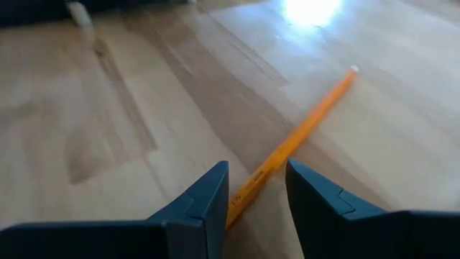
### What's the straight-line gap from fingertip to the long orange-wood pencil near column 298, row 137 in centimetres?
3

